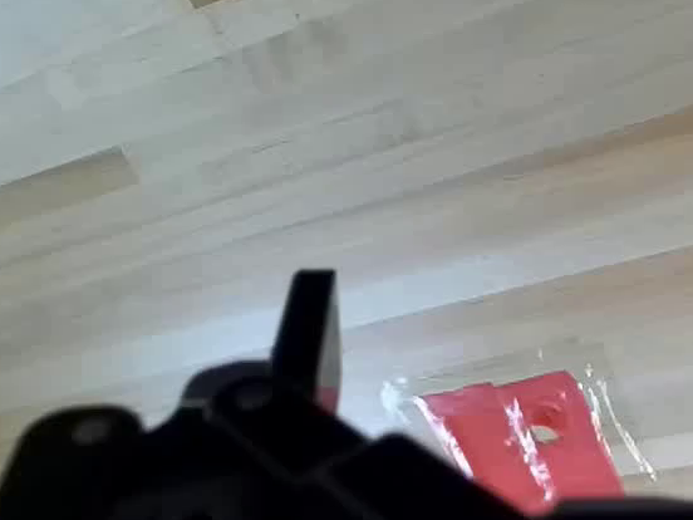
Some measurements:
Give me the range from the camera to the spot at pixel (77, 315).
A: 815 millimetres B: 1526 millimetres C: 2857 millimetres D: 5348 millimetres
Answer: A
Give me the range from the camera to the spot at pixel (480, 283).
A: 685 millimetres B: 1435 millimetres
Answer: A
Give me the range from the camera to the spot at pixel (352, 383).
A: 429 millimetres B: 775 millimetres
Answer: B
